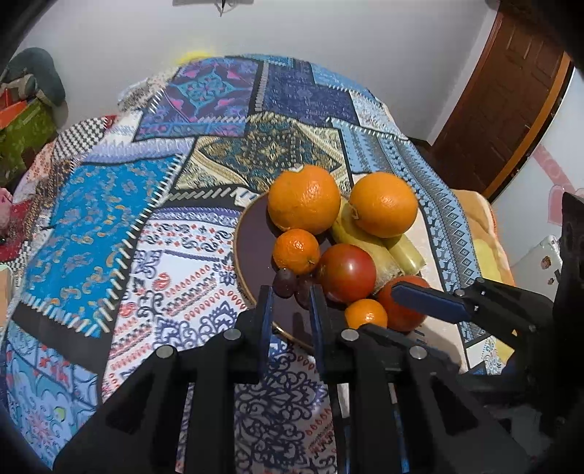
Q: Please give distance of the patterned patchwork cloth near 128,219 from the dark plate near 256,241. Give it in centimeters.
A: 14.5 centimeters
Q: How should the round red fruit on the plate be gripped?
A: gently around its sides, without squeezing hard
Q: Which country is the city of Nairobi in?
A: Kenya
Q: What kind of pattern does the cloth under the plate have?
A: patchwork of floral and geometric prints
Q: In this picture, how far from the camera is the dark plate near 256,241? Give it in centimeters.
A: 18.6 centimeters
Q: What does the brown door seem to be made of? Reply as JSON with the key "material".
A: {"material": "wood"}
